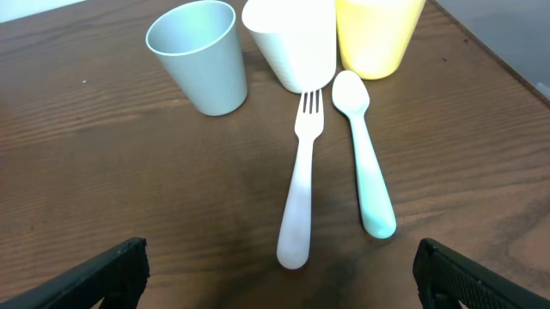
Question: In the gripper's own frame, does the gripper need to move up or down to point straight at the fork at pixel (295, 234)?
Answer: down

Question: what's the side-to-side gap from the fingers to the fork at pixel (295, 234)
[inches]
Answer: 0.5 in to the right

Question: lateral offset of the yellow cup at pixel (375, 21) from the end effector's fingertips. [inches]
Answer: 3.0 in to the right

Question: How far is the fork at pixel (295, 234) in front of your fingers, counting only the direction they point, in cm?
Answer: 7.8 cm

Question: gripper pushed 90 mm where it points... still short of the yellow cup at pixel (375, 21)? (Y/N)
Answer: Y

